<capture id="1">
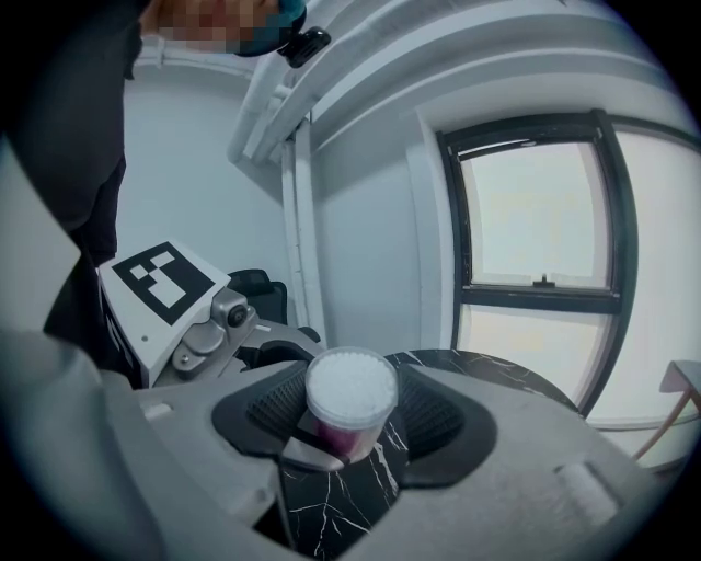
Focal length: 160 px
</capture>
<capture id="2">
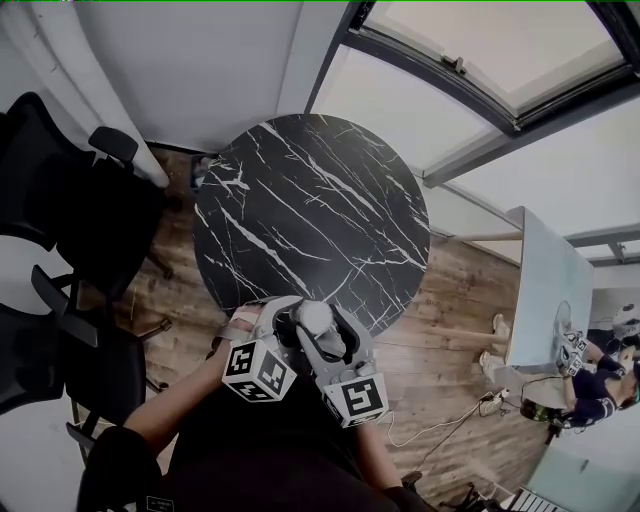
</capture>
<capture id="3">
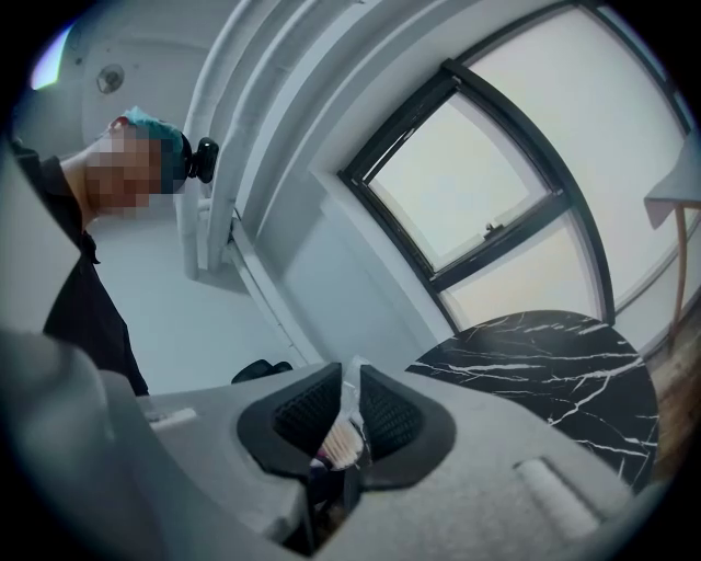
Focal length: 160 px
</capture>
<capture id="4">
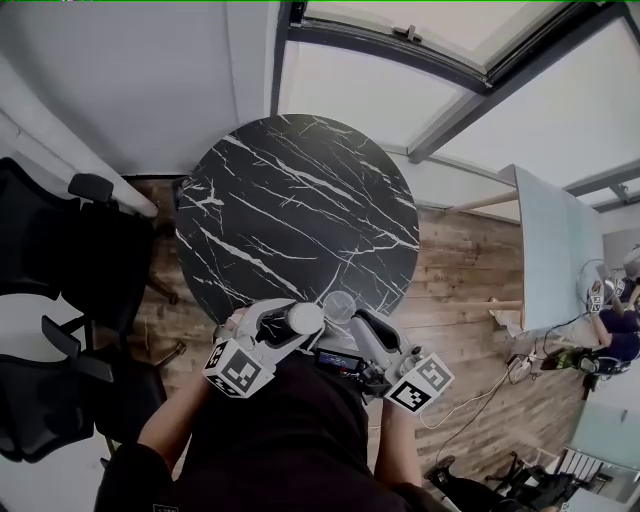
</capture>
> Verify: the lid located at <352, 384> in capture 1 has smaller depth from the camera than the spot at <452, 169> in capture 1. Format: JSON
{"answer": true}
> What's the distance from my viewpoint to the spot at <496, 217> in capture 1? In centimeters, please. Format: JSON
{"answer_cm": 65.6}
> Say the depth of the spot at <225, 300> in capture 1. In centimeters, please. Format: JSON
{"answer_cm": 10.1}
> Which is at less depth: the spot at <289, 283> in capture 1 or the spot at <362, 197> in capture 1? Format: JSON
{"answer": "spot at <362, 197> in capture 1"}
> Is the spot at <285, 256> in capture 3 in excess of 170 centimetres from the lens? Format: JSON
{"answer": false}
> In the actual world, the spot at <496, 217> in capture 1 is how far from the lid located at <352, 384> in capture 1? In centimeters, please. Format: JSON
{"answer_cm": 100.9}
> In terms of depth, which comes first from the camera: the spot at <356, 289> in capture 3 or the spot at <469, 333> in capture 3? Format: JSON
{"answer": "spot at <469, 333> in capture 3"}
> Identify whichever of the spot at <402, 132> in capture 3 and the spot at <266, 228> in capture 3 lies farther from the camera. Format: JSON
{"answer": "spot at <266, 228> in capture 3"}
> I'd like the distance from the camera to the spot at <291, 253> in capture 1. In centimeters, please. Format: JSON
{"answer_cm": 96.4}
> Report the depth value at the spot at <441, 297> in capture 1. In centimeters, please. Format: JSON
{"answer_cm": 61.0}
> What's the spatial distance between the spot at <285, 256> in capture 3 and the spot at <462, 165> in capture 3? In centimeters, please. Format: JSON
{"answer_cm": 118.7}
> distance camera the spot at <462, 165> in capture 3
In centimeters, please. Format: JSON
{"answer_cm": 66.0}
